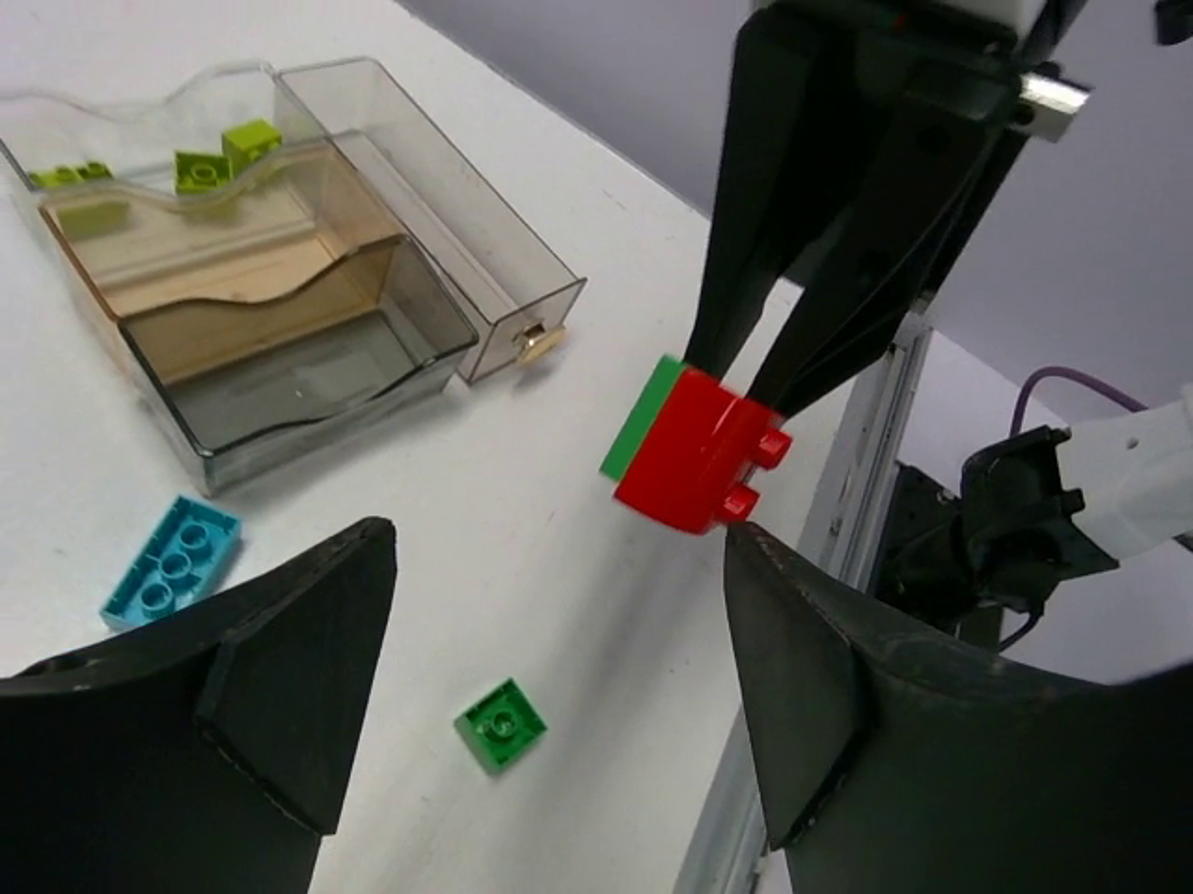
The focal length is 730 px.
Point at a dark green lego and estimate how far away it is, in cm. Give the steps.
Location: (498, 727)
Endpoints: (472, 749), (531, 706)
Size in pixels = √((531 − 472)² + (749 − 706)²) = 73 px
True size ≈ 3.5 cm
Distance from the camera = focal length × true size ÷ size in pixels = 730 × 3.5 ÷ 73 = 35.0 cm
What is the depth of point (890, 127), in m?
0.164
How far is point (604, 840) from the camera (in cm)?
37.0
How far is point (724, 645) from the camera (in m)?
0.451
